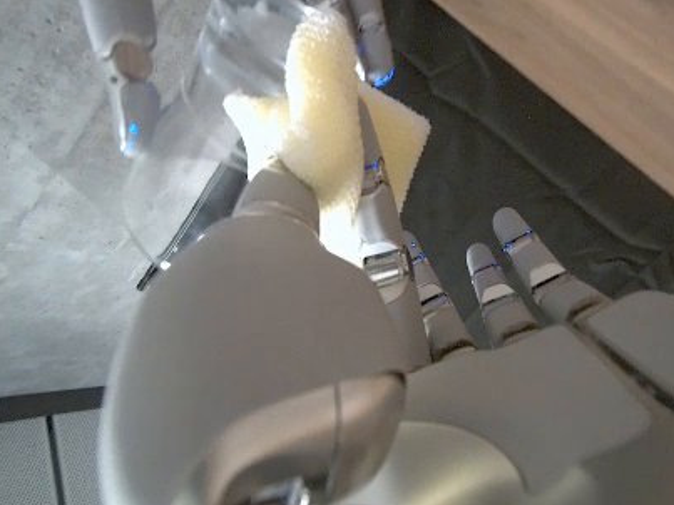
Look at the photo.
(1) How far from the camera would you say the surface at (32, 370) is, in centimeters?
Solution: roughly 125.6 cm
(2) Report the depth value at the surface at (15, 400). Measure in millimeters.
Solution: roughly 1287 mm
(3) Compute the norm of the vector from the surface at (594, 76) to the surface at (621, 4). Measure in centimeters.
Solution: roughly 10.7 cm
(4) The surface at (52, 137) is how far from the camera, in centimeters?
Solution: roughly 86.0 cm
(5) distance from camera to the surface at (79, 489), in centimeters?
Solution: roughly 120.1 cm
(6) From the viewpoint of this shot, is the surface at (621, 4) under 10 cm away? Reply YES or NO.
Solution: NO
